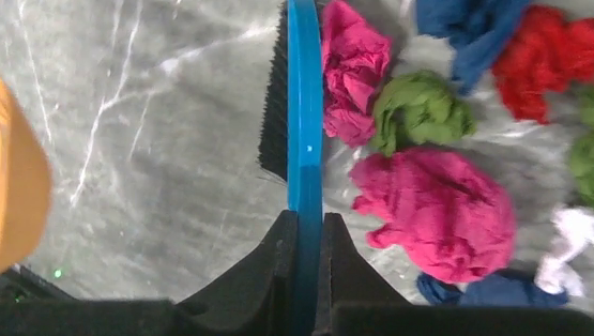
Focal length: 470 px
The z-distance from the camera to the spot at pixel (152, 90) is 27 centimetres.
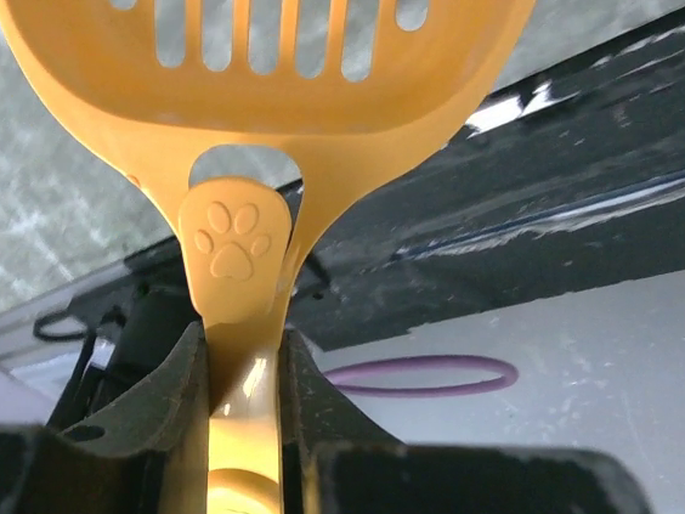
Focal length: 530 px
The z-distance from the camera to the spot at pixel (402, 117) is 10 centimetres.
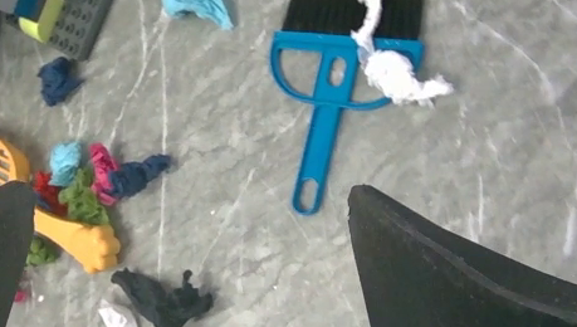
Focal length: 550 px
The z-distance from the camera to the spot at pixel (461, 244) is 10 centimetres.
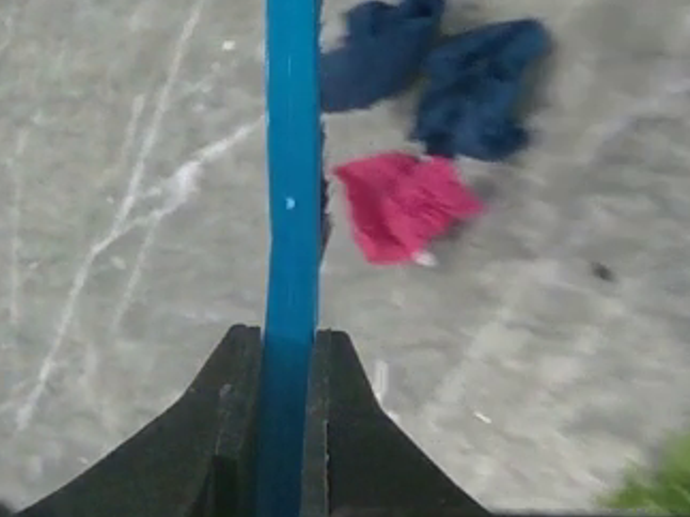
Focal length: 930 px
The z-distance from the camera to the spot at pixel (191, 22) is 40 centimetres.
